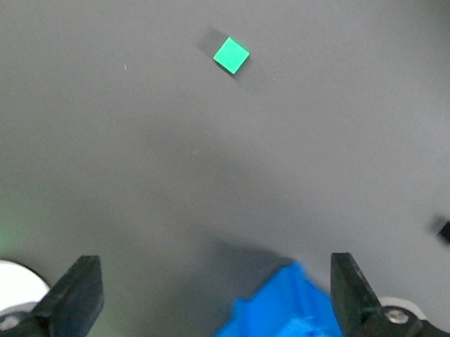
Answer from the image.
**Question:** Quick one: is the green cube under 2 cm wide?
**Answer:** no

